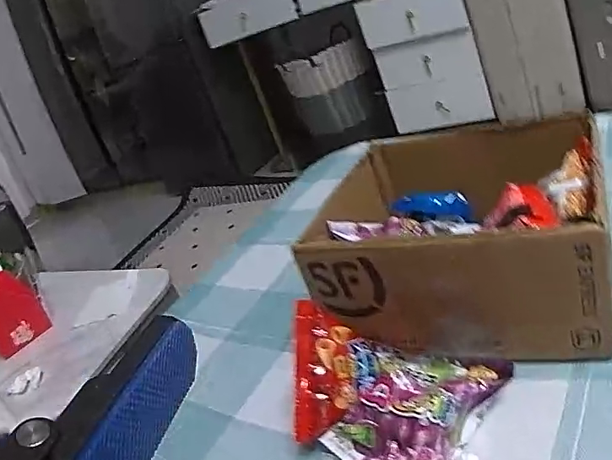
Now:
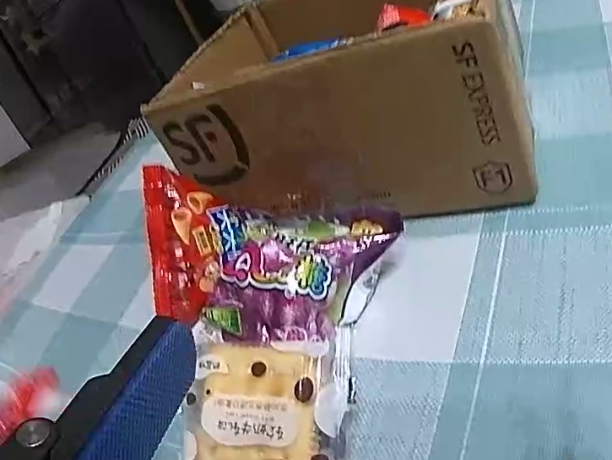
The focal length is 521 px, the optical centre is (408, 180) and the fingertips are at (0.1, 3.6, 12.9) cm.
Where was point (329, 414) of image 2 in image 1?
out of view
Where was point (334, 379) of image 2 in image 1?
out of view
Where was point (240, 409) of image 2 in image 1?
out of view
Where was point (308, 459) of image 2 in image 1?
out of view
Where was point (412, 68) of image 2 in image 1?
[540, 257]
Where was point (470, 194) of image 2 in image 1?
[565, 349]
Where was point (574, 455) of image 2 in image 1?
out of view
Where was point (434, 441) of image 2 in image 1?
out of view
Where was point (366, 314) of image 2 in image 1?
[476, 438]
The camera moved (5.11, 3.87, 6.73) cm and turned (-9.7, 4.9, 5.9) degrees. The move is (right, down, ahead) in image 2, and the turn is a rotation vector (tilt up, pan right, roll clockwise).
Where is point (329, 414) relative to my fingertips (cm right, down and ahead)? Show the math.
Match in image 1: out of view, so can't triangulate
Estimated depth ≈ 19.2 cm
Right of the camera ≈ -3.2 cm
Down from the camera ≈ 9.4 cm
Offset = (right, down, depth) − fingertips = (-3.2, 9.4, 19.2) − (0.1, 3.6, 12.9) = (-3.3, 5.8, 6.3) cm
Between the fingers? no
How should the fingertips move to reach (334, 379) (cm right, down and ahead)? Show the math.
Match in image 1: out of view, so can't triangulate
Estimated depth ≈ 20.1 cm
Right of the camera ≈ -3.0 cm
Down from the camera ≈ 8.1 cm
Offset = (right, down, depth) − fingertips = (-3.0, 8.1, 20.1) − (0.1, 3.6, 12.9) = (-3.1, 4.5, 7.2) cm
Between the fingers? no
